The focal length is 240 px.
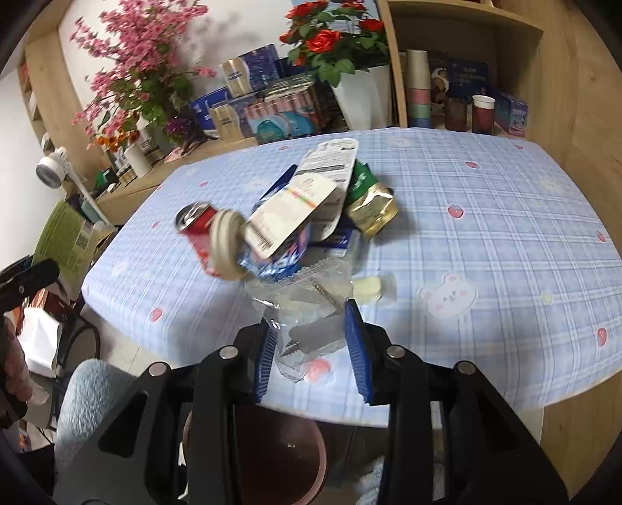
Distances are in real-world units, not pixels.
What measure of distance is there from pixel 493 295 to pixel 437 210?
149 millimetres

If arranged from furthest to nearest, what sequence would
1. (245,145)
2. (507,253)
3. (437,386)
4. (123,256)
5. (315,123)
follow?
1. (245,145)
2. (315,123)
3. (123,256)
4. (507,253)
5. (437,386)

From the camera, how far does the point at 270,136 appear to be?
2.122ft

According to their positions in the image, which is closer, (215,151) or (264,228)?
(264,228)

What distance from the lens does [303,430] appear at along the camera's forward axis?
0.461m

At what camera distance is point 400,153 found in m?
0.435

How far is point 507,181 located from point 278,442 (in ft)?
2.426

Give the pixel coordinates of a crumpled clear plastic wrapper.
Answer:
(307, 307)

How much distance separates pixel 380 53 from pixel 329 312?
2.009ft

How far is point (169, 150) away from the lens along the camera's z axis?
1.116 metres

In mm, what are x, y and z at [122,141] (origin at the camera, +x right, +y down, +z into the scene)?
(-1007, -573, 879)

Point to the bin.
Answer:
(272, 458)

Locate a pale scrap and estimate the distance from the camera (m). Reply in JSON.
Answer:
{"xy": [367, 288], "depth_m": 0.241}

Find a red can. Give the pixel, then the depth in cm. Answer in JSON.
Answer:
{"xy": [196, 229], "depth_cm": 25.1}

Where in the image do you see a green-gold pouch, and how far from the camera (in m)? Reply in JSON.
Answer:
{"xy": [369, 206], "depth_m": 0.268}

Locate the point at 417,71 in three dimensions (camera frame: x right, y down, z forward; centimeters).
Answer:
(25.8, -43.3, 42.0)

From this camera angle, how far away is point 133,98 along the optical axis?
2.259ft

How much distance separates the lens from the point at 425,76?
16.84 inches

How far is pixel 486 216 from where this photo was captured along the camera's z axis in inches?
10.78

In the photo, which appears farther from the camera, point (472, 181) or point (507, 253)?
point (472, 181)

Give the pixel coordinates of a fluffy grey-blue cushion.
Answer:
(86, 400)

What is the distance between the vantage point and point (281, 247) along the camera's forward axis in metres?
0.251

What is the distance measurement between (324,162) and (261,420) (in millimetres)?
589
